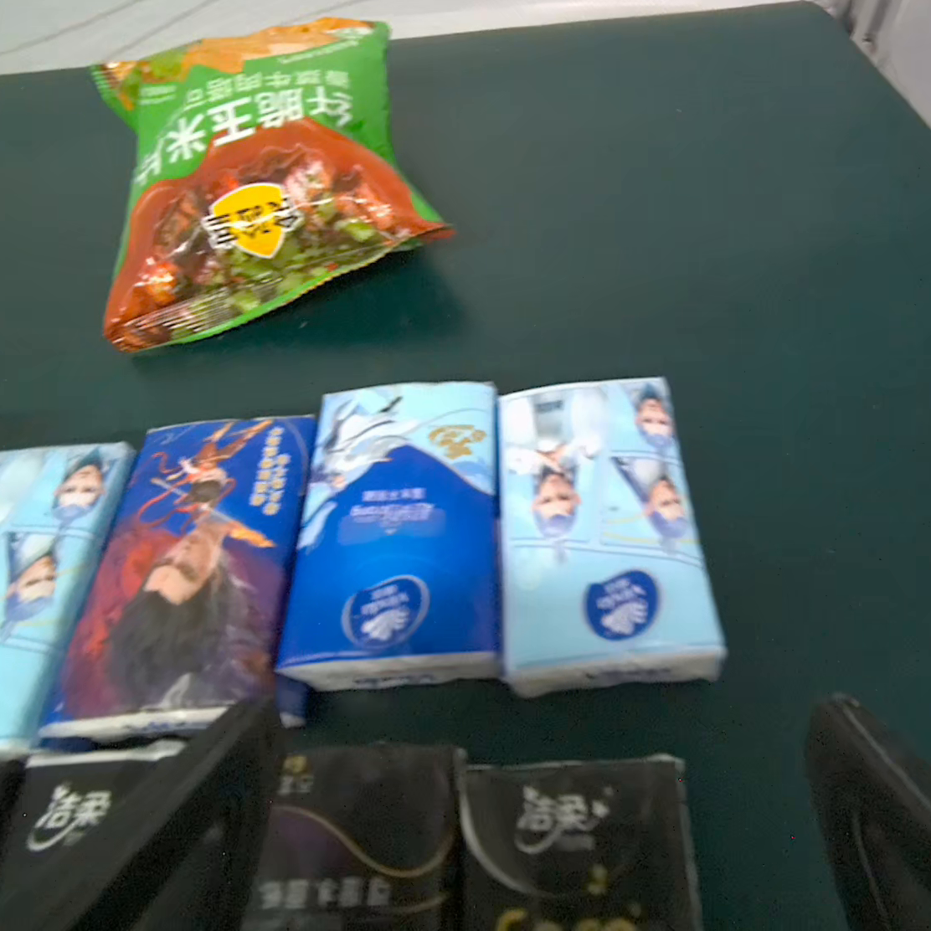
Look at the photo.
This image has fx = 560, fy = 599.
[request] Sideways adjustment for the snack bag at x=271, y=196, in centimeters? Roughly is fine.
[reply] Left 9 centimeters.
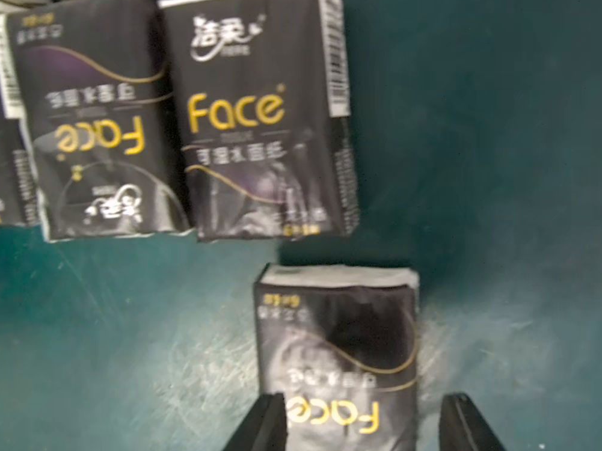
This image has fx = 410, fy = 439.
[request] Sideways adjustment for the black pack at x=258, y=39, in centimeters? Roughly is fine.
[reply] Left 2 centimeters.
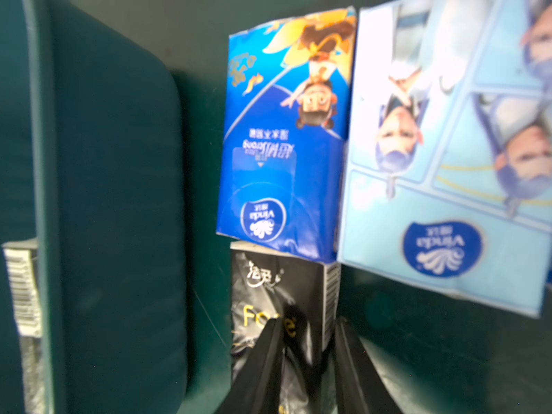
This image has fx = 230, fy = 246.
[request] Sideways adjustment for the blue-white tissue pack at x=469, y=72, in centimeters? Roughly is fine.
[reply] Right 4 centimeters.
